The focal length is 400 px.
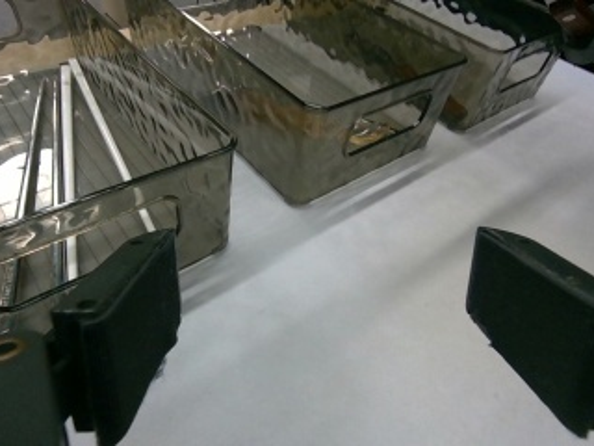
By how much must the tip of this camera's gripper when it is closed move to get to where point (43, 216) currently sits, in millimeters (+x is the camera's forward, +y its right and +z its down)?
(31, -101, -10)

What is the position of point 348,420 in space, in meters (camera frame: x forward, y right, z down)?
(0.185, 0.024, 0.091)

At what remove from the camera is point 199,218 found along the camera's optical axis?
0.677 feet

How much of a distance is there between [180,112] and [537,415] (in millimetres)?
243

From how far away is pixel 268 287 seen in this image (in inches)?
9.00

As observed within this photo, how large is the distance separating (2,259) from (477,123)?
1.237 ft

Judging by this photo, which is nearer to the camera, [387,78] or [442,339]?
[442,339]

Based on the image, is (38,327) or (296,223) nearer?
(38,327)

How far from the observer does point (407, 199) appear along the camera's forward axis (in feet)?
0.965

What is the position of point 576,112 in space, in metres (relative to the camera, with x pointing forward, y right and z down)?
(0.427, 0.297, -0.117)

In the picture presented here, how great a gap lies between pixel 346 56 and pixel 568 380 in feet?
1.175

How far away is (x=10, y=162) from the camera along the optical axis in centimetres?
26.4

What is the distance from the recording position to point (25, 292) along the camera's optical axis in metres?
0.201

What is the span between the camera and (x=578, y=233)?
29.5 cm

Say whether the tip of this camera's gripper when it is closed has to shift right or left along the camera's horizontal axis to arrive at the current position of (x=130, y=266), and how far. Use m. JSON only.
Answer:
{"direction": "left", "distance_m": 0.040}

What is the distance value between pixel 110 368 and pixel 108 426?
0.035 ft

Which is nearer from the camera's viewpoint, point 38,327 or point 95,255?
point 38,327

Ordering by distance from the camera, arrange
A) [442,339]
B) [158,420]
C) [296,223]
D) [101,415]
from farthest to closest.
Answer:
1. [296,223]
2. [442,339]
3. [158,420]
4. [101,415]

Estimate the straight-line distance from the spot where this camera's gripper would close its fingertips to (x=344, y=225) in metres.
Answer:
0.157

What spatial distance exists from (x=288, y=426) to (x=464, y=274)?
145 mm

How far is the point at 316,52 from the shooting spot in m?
0.408

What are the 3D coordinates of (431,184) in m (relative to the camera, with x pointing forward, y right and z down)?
(0.310, 0.103, -0.029)

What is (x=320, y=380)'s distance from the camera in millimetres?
196

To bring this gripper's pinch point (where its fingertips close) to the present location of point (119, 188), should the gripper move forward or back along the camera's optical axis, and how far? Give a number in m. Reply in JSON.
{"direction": "forward", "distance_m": 0.046}

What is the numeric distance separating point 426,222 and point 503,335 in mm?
202

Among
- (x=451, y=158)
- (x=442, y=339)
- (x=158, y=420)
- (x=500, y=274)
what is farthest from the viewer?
(x=451, y=158)

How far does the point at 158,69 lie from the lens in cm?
22.9
